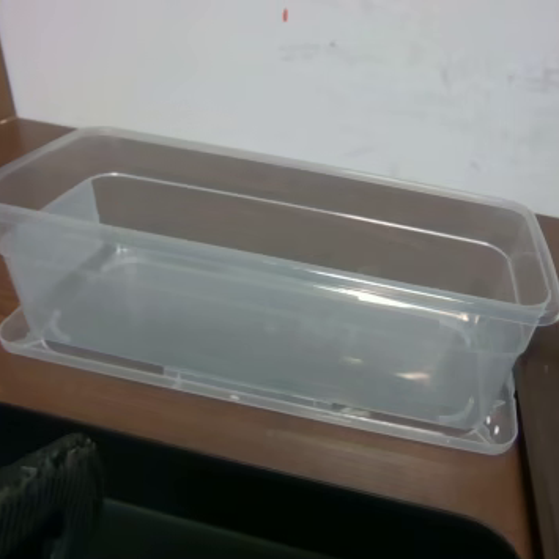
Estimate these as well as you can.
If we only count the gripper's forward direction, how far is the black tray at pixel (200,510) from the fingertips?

Roughly 9.5 centimeters

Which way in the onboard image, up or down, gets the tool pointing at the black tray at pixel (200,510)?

Down

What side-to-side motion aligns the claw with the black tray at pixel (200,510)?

Left: 6.6 centimeters

